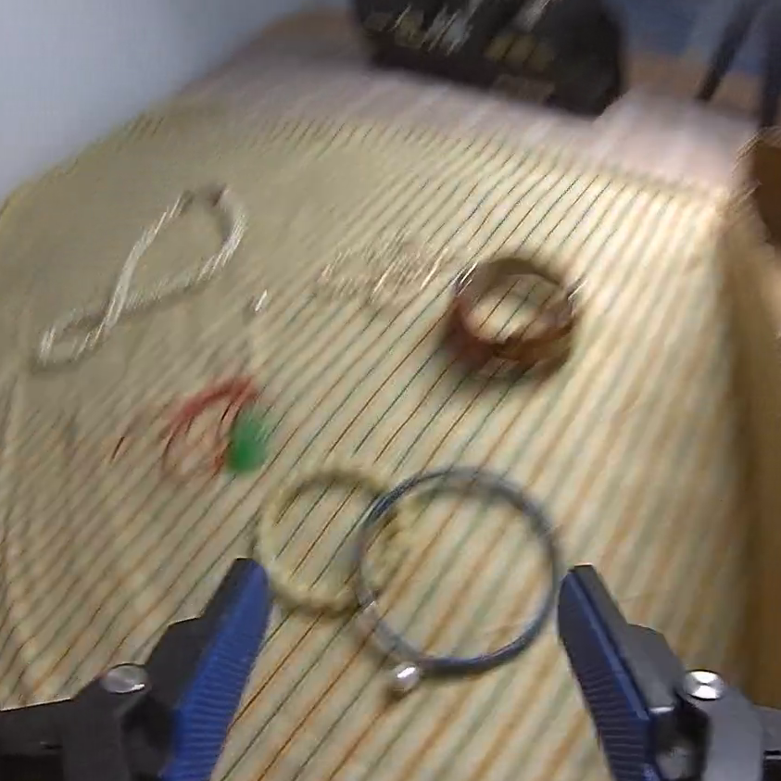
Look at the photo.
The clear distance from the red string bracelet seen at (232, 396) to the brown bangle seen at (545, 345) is 86 millimetres.
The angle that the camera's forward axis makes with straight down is 38 deg.
